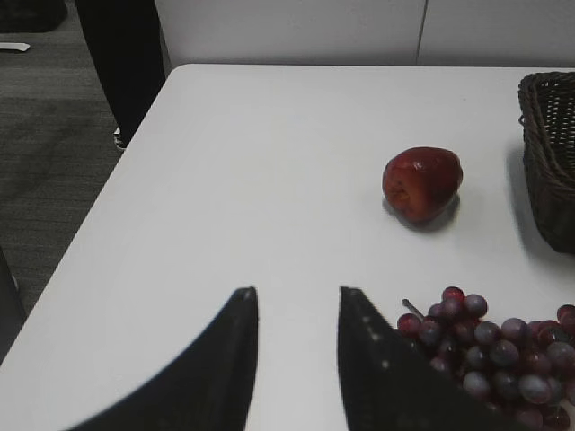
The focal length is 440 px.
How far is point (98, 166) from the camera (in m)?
1.592
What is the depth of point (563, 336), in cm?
29.7
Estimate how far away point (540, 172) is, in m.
0.365
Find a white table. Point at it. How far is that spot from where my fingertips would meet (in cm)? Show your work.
Where the fingertips would meet: at (297, 331), depth ≈ 12.0 cm
White table: at (270, 180), depth ≈ 49.6 cm
Ahead = object depth - fingertip depth = 49.6 - 12.0 = 37.6 cm
Right of the fingertips ≈ -2.2 cm
Down from the fingertips ≈ -5.9 cm
Total distance = √(ahead² + right² + down²) = √(37.6² + (-2.2)² + (-5.9)²) = 38.1 cm
